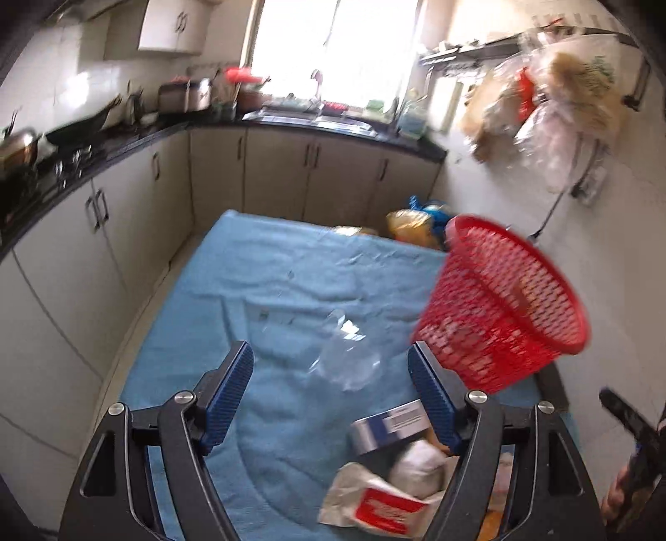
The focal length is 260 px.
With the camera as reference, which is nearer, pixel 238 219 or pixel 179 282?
pixel 179 282

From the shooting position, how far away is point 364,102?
1506 mm

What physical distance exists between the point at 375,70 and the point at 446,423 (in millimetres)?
1975

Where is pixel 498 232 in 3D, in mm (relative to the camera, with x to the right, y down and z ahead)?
(225, -61, 288)

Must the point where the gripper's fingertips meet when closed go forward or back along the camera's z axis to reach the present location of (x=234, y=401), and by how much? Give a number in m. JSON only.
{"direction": "back", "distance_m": 0.045}

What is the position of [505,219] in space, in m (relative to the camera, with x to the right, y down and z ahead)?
(0.607, -0.201, 0.731)

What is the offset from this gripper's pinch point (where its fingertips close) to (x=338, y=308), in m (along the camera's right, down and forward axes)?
(0.011, 0.011, 0.241)

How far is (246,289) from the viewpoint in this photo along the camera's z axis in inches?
14.26

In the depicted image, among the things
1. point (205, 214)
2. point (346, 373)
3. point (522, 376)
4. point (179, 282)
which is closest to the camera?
point (522, 376)

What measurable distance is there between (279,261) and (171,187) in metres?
1.121

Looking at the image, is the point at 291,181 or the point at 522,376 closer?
the point at 522,376

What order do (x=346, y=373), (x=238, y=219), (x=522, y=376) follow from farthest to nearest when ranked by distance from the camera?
1. (x=238, y=219)
2. (x=346, y=373)
3. (x=522, y=376)

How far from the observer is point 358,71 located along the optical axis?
135.3 centimetres

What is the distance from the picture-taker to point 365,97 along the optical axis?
147.5 centimetres

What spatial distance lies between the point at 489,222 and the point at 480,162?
30.95 inches

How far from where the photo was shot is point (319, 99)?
1.370 meters

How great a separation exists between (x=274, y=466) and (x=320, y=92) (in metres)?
1.818

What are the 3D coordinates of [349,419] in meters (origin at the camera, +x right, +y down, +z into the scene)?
(0.019, 0.155, 0.250)

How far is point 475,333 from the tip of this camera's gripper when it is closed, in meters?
0.146

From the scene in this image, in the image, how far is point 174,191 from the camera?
3.781ft

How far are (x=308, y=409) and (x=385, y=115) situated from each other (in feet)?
6.118

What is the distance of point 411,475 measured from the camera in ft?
0.564

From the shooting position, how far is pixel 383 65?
1303 millimetres

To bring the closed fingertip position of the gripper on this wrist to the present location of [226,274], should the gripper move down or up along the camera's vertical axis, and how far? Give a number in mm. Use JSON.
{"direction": "up", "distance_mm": 39}

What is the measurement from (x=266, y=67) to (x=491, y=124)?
1558 mm

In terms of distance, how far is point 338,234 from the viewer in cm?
52.2
